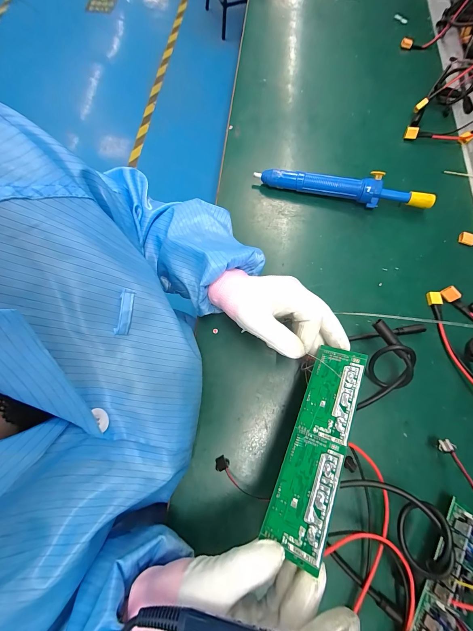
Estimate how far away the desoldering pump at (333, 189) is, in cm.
40.7
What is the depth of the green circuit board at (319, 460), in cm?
23.1
